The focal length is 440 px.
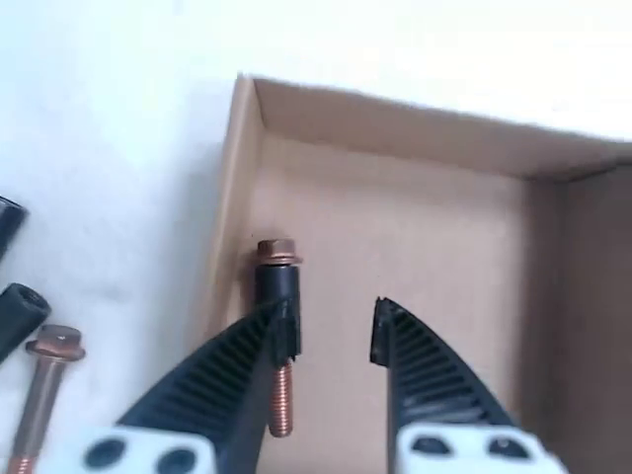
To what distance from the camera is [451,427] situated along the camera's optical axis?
0.078 m

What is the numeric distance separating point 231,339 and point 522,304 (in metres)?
0.139

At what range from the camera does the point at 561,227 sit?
200 mm

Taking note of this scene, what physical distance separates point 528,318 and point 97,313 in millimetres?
182

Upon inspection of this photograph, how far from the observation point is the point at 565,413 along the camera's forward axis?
0.186 meters

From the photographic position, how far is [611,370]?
167mm

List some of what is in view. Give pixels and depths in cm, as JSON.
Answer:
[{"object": "cardboard box", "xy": [395, 118], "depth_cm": 15.9}]

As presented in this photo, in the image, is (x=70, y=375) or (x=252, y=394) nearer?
(x=252, y=394)

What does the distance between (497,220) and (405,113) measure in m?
0.074

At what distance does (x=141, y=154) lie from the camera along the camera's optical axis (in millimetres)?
185

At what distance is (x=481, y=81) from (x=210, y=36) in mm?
121

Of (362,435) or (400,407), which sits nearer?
(400,407)

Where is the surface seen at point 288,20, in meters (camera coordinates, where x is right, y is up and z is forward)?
(-0.016, 0.095, 0.195)

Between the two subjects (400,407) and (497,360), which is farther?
(497,360)

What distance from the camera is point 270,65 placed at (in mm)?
193

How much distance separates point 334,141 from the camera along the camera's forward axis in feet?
0.614

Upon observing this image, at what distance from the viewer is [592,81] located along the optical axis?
0.209m

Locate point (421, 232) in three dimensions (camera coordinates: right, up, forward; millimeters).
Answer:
(42, 2, 193)
